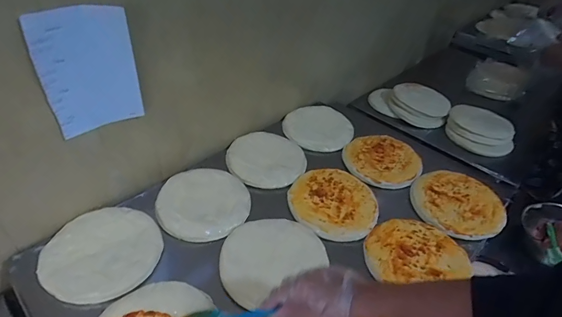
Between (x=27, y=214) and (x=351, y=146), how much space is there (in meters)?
0.74

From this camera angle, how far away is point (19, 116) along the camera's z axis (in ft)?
1.78

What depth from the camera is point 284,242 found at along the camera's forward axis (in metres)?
0.70

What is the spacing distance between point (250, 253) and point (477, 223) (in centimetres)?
49.7

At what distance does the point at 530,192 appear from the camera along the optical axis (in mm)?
1280

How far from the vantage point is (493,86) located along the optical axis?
1.42m

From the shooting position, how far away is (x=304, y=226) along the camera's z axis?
73.5 cm

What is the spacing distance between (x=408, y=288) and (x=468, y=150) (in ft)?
2.75

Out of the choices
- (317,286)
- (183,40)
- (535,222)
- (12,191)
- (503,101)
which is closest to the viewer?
(317,286)

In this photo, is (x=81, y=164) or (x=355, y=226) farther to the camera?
(x=355, y=226)

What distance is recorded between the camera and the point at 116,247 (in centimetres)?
64.3

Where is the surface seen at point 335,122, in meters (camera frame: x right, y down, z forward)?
(0.157, -0.105, 1.011)

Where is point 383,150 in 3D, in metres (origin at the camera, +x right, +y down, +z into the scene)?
(0.276, -0.020, 0.942)

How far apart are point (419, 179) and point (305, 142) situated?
1.005 ft

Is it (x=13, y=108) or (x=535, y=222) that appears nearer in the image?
(x=13, y=108)

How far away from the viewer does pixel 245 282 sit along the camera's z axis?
0.62 m

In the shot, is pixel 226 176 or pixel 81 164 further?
pixel 226 176

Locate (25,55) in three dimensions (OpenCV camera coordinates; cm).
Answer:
(-37.0, -15.0, 50.5)

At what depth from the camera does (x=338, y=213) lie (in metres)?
0.77

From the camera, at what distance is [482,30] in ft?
5.55

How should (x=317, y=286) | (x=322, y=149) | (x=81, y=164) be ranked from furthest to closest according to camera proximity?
(x=322, y=149), (x=81, y=164), (x=317, y=286)

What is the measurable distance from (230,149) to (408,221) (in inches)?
18.18

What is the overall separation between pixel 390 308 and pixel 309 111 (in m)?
0.70
